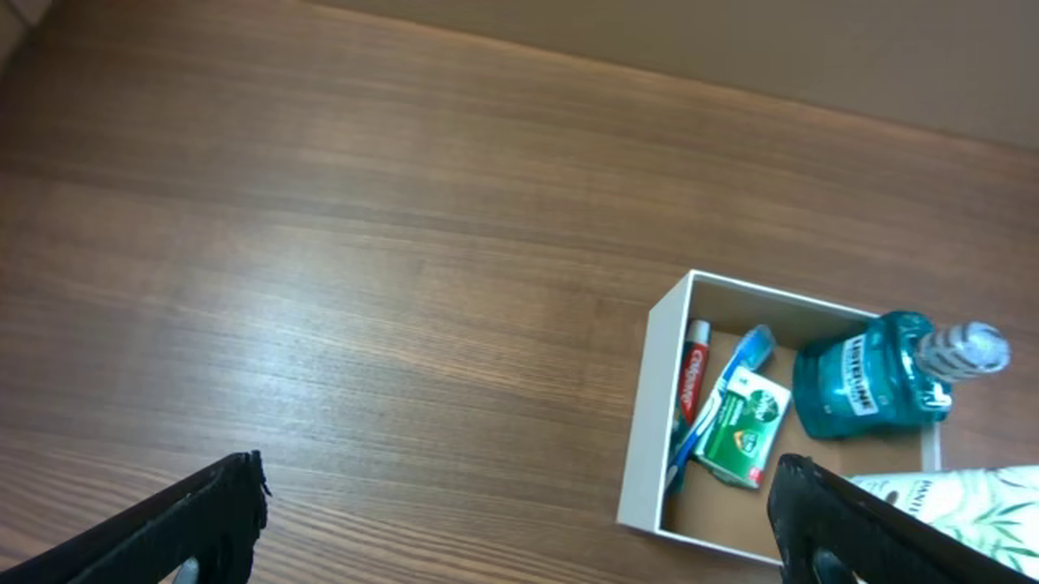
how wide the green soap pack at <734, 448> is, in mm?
47
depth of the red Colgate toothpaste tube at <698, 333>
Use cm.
46.2
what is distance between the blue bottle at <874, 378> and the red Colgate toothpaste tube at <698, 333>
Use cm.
13.5
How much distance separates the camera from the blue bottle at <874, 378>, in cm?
36.8
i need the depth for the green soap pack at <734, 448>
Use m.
0.419
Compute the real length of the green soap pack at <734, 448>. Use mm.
92
